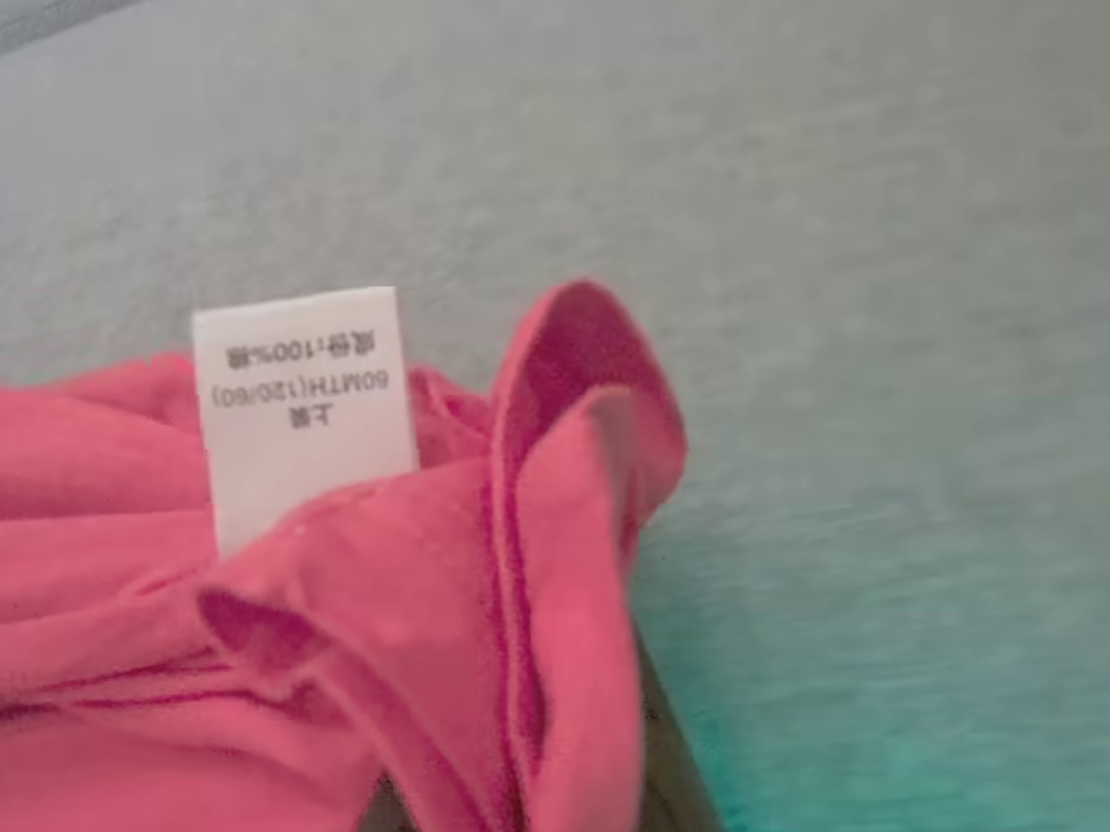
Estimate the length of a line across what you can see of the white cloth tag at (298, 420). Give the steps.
Real size ~ 2.6 cm
Edge pixels: (201, 433), (408, 406)
Size in the image = sqrt((408 - 201)**2 + (433 - 406)**2) = 209 px
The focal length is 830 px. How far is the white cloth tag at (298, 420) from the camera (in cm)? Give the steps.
Distance from the camera = focal length * real size / size in the image = 830 * 2.6 / 209 = 10.3 cm
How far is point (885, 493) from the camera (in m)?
0.120
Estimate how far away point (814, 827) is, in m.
0.102
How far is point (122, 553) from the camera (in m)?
0.125
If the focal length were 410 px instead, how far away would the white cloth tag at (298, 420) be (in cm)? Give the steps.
Distance from the camera = focal length * real size / size in the image = 410 * 2.6 / 209 = 5.1 cm
